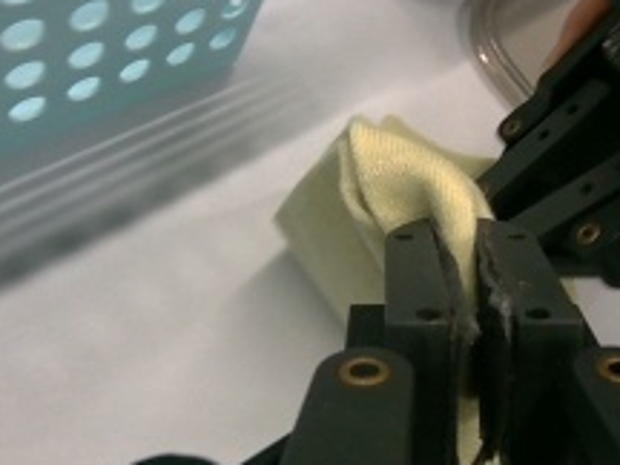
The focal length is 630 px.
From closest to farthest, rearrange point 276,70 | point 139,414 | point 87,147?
point 139,414, point 87,147, point 276,70

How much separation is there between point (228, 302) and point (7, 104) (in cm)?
7.6

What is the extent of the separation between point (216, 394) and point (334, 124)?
102mm

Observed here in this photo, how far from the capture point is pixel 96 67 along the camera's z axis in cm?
17.0

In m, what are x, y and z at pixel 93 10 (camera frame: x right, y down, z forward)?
(-0.048, -0.050, 0.147)

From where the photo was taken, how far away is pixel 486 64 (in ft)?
0.86

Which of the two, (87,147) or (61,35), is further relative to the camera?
(87,147)

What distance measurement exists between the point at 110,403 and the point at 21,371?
0.87 inches

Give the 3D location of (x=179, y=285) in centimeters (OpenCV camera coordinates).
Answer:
(-3.6, 1.5, 18.6)

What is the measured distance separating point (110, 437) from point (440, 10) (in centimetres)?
21.1

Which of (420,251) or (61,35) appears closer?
(420,251)

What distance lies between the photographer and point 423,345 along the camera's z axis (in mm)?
75

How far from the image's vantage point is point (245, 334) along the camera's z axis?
18.7cm

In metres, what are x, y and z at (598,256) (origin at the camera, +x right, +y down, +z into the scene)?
(0.067, 0.006, 0.137)

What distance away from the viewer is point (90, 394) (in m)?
0.17

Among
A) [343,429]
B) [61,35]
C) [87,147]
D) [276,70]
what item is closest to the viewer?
[343,429]

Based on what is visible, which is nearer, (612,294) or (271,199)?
(271,199)

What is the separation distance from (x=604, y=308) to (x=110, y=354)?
17.8 centimetres

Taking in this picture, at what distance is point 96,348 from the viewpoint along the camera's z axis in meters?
0.17

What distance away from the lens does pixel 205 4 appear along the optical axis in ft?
0.56

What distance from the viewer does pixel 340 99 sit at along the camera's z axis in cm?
23.1

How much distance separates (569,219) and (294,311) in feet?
0.29

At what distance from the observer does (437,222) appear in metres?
0.11
